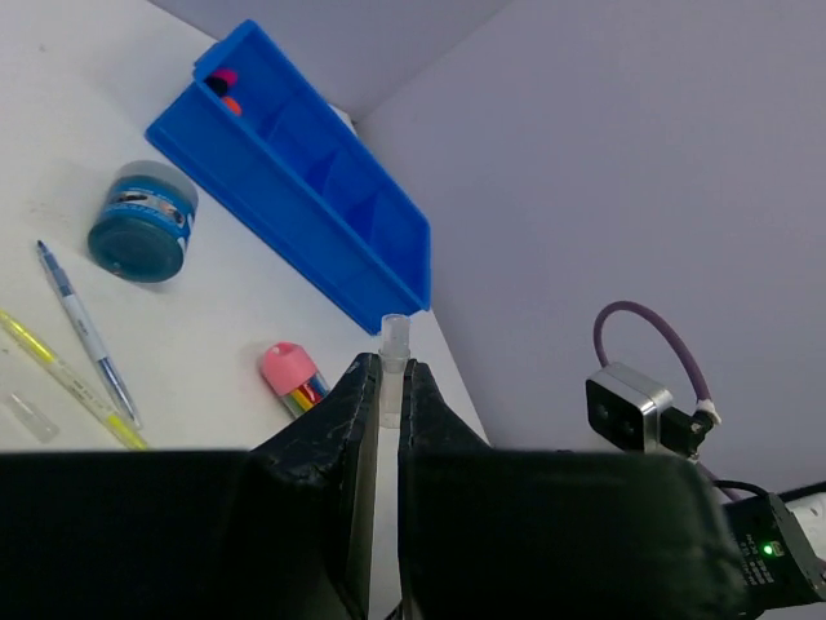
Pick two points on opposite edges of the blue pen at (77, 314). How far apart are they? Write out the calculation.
True span ≈ 14.2 cm
Edge pixels: (38, 240), (136, 426)
Span in the image = √((136 - 38)² + (426 - 240)²) = 210 px
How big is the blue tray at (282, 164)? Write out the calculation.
True span ≈ 33.5 cm
Edge pixels: (193, 73), (428, 308)
Span in the image = √((428 - 193)² + (308 - 73)²) = 332 px
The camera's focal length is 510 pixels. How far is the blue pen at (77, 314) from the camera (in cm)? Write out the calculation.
Depth = focal length × true span / span in the image = 510 × 14.2 / 210 = 34.5 cm
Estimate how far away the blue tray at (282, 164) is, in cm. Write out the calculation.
Depth = focal length × true span / span in the image = 510 × 33.5 / 332 = 51.5 cm
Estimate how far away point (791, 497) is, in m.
0.504
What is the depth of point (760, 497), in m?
0.284
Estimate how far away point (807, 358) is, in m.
0.625
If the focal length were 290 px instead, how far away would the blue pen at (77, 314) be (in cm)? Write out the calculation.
Depth = focal length × true span / span in the image = 290 × 14.2 / 210 = 19.6 cm
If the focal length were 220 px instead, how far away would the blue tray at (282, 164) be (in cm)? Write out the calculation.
Depth = focal length × true span / span in the image = 220 × 33.5 / 332 = 22.2 cm
